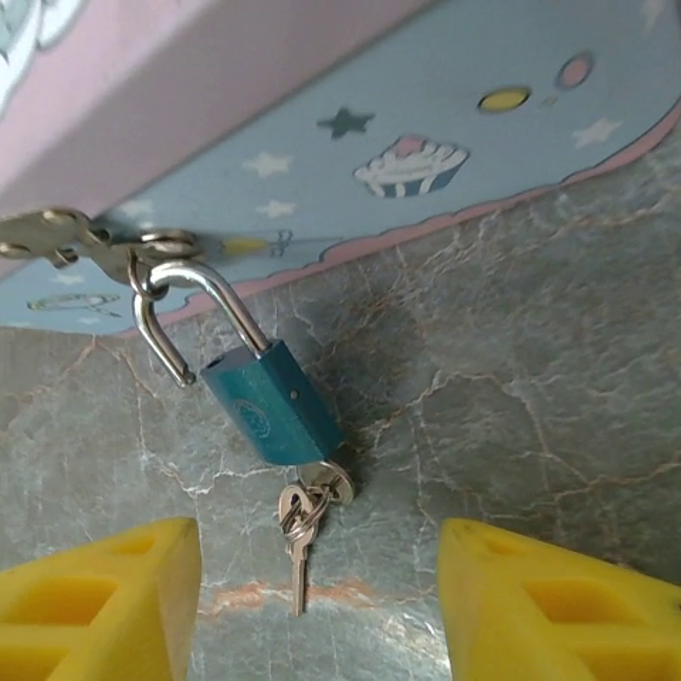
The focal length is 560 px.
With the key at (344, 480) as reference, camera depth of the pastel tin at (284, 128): closer.
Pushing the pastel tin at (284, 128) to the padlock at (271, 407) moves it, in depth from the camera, farther
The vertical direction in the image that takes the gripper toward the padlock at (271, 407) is up.
